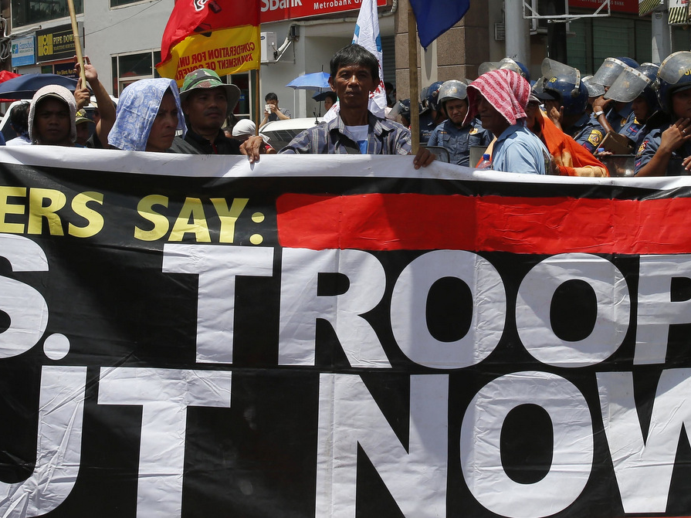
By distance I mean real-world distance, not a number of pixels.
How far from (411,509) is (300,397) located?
1.79ft

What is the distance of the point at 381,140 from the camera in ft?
15.5

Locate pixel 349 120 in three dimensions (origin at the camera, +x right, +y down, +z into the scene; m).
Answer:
(0.02, -0.65, 4.66)

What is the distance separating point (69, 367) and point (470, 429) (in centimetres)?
142

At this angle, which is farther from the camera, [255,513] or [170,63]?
[170,63]

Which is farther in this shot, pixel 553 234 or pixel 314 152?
pixel 314 152

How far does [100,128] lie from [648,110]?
145 inches

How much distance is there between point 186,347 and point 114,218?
21.3 inches

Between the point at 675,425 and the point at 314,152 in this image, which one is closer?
the point at 675,425

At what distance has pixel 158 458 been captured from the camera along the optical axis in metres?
3.49

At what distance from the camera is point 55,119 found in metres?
5.00

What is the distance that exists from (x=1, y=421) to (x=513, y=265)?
1879 mm

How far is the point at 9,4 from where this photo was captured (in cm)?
2837

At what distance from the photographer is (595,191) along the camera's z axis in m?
3.51

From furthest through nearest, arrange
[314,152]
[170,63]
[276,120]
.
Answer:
1. [276,120]
2. [170,63]
3. [314,152]

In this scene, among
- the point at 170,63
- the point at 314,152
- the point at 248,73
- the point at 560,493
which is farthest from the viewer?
the point at 248,73

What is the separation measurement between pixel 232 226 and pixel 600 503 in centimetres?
162

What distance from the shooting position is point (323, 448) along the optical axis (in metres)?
3.46

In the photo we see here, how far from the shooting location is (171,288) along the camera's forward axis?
3.57 meters

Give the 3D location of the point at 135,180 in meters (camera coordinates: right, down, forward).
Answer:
(-0.76, -0.29, 3.66)

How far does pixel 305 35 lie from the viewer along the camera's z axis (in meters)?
19.1

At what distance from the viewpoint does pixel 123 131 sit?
13.7 ft

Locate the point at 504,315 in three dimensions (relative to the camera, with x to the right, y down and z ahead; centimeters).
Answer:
(56, 20, 346)
